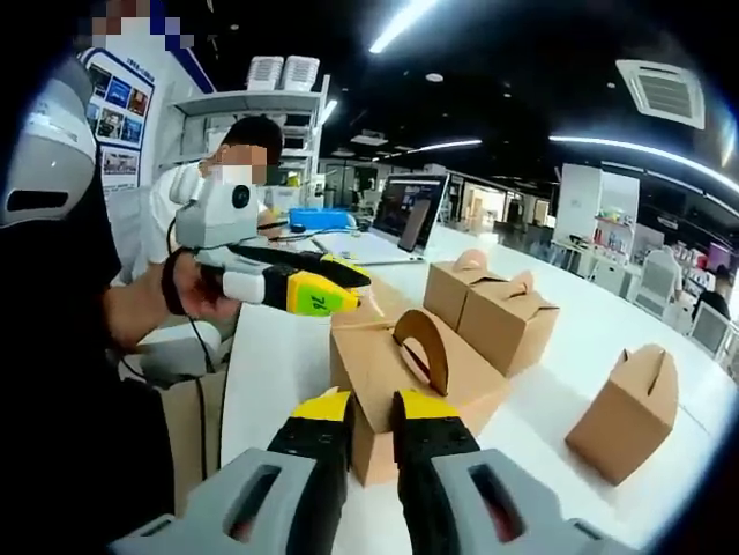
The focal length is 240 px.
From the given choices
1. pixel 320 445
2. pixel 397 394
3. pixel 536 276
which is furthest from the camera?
pixel 536 276

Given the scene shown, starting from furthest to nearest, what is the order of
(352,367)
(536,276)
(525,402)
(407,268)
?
1. (536,276)
2. (407,268)
3. (525,402)
4. (352,367)

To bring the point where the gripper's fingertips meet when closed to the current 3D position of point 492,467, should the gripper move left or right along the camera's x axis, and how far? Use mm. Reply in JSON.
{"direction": "right", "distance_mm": 22}

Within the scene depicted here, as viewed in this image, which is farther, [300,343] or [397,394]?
[300,343]

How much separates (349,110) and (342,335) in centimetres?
486.8

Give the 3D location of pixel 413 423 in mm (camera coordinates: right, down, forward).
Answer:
(15, 55, 80)

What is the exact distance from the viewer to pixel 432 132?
14.106 ft

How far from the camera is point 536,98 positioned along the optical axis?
192.5cm

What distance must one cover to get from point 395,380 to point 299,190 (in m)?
2.205

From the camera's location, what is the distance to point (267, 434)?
0.158 m

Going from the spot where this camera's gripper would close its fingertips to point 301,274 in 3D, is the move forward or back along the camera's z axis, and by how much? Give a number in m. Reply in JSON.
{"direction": "forward", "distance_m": 0.041}

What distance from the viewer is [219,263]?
0.158m

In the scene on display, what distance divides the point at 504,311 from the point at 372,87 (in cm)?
390.4

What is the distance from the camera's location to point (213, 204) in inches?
6.27

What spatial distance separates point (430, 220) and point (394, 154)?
537.6 cm

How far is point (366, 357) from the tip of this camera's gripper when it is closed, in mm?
23

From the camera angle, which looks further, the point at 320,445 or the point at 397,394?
the point at 397,394

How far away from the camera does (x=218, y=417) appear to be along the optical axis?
0.799 feet

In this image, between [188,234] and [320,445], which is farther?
[188,234]

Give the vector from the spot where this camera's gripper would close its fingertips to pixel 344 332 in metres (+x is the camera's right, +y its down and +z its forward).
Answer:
(-0.032, -0.017, 0.041)

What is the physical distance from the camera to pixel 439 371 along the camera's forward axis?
0.118 metres

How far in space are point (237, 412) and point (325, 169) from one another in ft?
19.852

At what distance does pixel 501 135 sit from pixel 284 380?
4973mm

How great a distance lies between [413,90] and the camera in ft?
9.114

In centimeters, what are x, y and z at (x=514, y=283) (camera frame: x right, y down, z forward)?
(17.9, 0.7, 27.4)

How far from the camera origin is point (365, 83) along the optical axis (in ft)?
9.005

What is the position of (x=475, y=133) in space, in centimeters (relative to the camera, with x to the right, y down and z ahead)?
(197.3, -282.0, 383.2)
